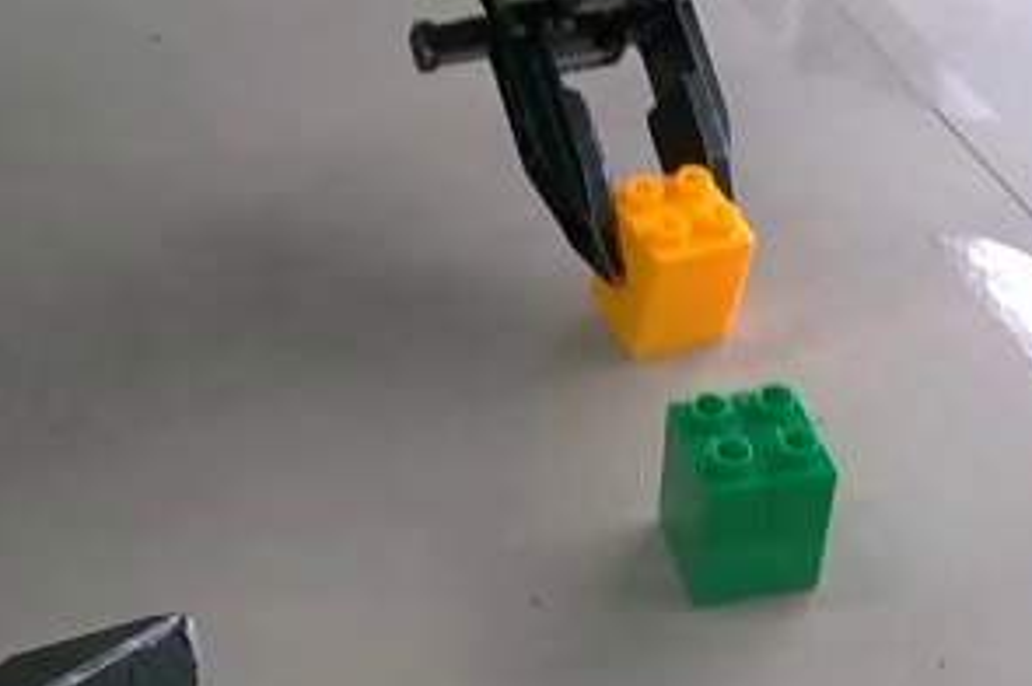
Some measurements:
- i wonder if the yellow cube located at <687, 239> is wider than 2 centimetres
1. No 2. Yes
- 2
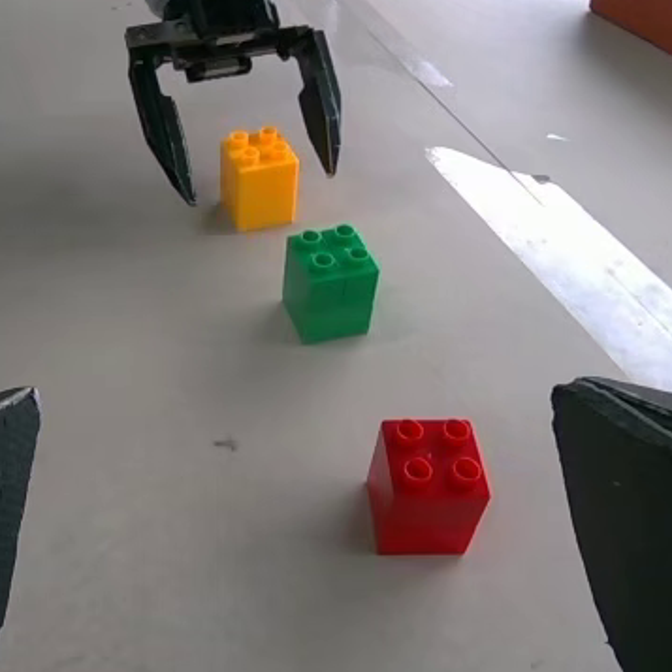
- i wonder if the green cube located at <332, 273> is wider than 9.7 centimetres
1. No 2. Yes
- 1
